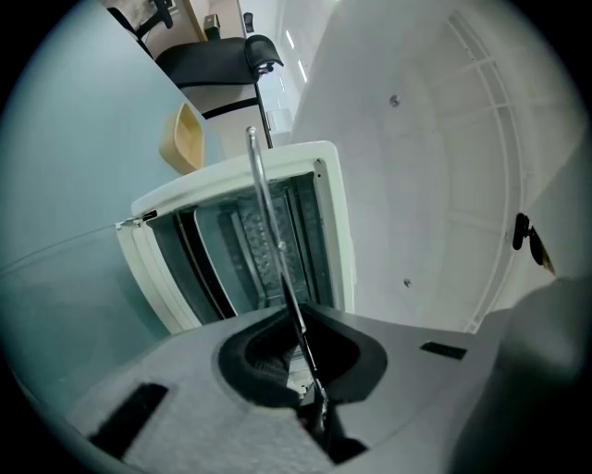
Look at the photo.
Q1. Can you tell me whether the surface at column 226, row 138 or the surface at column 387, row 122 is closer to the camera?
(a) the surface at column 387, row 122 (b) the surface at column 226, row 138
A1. b

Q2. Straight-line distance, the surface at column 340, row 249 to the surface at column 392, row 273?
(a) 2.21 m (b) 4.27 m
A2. b

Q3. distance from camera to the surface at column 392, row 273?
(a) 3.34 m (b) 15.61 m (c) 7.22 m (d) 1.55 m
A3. a

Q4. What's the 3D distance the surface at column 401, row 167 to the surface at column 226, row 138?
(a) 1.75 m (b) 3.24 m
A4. b

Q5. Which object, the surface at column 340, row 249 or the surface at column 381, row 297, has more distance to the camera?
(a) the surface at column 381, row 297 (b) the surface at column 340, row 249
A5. a

